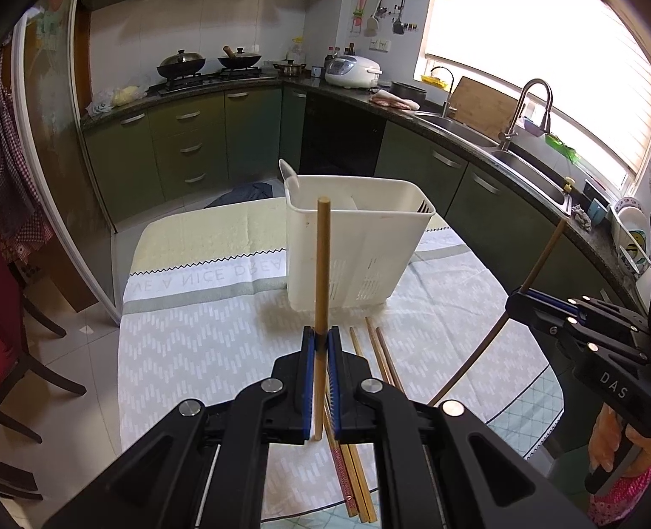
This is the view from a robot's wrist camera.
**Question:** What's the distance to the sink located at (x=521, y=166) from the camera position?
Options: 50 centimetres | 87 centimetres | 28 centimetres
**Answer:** 87 centimetres

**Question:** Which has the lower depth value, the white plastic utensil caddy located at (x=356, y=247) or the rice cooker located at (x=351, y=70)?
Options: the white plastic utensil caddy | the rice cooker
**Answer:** the white plastic utensil caddy

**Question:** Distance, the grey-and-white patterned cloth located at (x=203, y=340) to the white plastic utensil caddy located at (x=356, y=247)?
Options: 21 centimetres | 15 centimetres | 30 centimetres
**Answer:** 21 centimetres

